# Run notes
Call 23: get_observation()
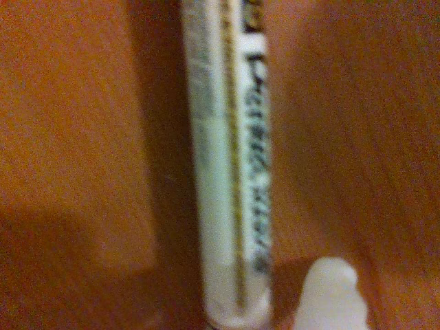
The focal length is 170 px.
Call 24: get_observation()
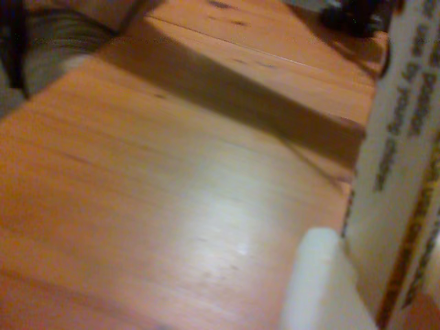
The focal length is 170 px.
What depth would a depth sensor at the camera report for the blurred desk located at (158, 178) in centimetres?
9.2cm
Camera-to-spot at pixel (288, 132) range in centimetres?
11.3cm
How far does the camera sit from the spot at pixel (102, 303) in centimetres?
6.7cm
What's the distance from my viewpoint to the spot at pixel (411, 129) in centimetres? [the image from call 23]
10.5cm
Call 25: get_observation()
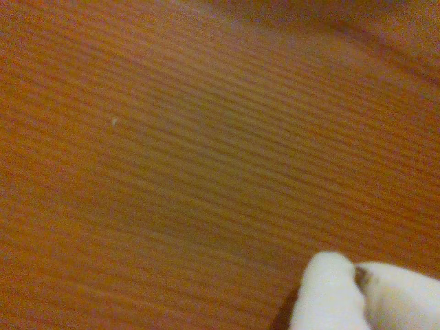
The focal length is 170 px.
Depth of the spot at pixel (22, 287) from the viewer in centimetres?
7.4cm
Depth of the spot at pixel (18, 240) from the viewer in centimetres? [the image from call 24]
7.3cm
